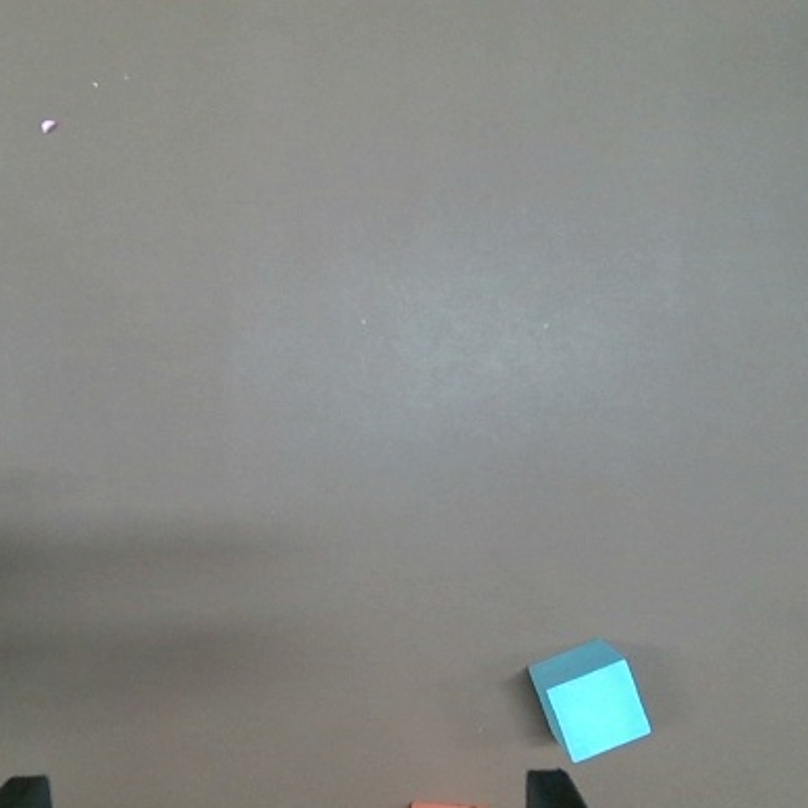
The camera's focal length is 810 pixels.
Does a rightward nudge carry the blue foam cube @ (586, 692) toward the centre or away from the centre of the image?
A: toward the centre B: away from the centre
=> B
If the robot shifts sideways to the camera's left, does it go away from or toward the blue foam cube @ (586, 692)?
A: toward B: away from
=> B
